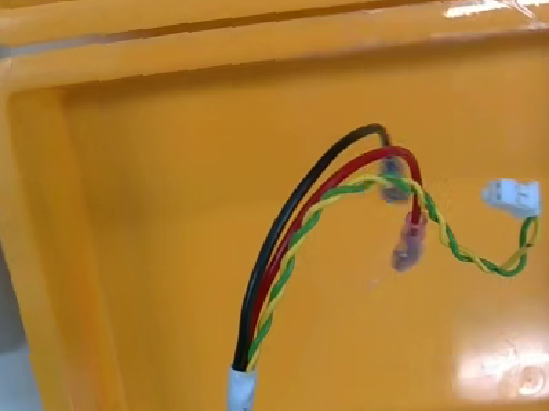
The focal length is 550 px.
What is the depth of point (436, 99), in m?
0.295
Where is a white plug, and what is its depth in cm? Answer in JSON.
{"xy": [505, 195], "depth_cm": 30.4}
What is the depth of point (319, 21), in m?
0.224
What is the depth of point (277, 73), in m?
0.293
